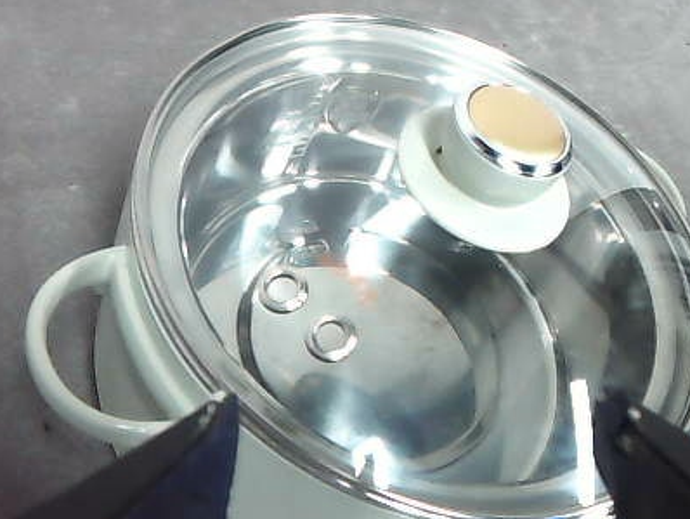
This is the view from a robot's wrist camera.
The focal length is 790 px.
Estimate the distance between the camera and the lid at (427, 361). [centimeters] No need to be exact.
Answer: 42cm.
